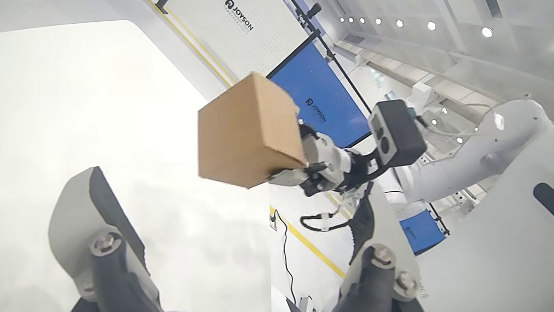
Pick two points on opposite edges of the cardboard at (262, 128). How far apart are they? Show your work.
Actual span: about 10.5 cm
Endpoints: (198, 139), (297, 122)
Span in pixels = sqrt((297 - 198)^2 + (139 - 122)^2) = 100 px
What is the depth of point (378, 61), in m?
5.968
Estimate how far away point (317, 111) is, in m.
3.142
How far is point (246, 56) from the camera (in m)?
2.874
